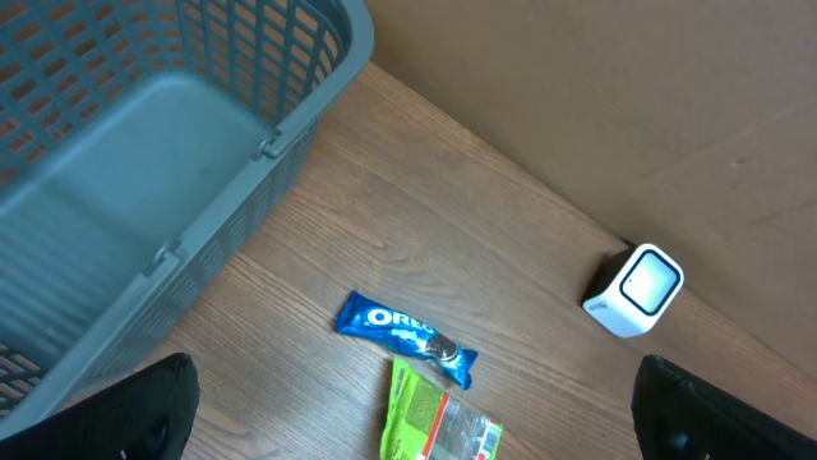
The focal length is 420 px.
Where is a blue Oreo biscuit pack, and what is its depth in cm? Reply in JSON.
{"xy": [370, 321], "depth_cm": 51.9}
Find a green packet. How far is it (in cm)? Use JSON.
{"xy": [438, 429], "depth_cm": 50.0}
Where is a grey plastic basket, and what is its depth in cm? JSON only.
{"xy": [169, 95], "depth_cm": 53.8}
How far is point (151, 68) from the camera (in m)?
0.520
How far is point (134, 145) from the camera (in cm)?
50.7
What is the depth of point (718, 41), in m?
0.434
